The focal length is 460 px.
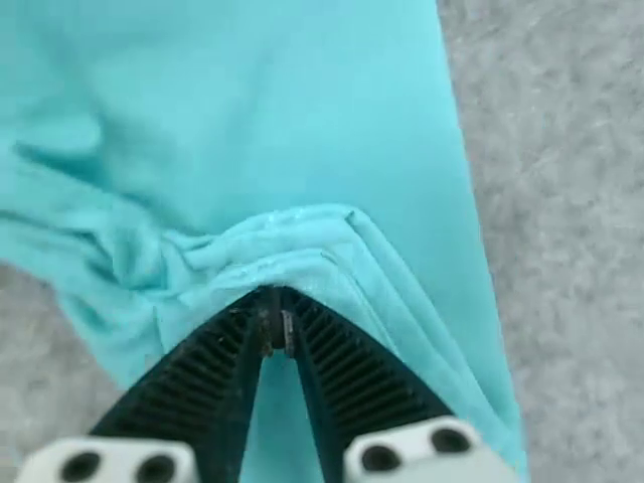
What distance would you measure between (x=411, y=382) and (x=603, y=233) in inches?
3.89

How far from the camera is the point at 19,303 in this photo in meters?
0.125

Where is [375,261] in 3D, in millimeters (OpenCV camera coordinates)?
(17, 7, 131)

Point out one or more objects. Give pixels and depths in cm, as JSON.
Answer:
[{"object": "teal shirt", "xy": [252, 121], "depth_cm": 12.0}]

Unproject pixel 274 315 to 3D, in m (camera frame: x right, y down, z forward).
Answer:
(-0.011, 0.021, 0.120)

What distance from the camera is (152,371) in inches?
3.72

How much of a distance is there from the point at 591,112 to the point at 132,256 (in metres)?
0.136

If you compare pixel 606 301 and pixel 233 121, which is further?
pixel 606 301

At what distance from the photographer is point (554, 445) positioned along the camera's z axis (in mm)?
182

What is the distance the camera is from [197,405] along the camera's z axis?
0.286 feet

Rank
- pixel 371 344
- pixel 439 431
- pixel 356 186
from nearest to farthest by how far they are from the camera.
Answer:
1. pixel 439 431
2. pixel 371 344
3. pixel 356 186

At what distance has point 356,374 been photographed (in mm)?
96

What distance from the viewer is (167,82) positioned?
115 millimetres

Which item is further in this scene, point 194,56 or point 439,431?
point 194,56

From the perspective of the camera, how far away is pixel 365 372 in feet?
0.315

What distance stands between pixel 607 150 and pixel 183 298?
132 millimetres

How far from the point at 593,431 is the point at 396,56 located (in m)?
0.167

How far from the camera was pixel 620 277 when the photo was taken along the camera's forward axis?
6.20 inches
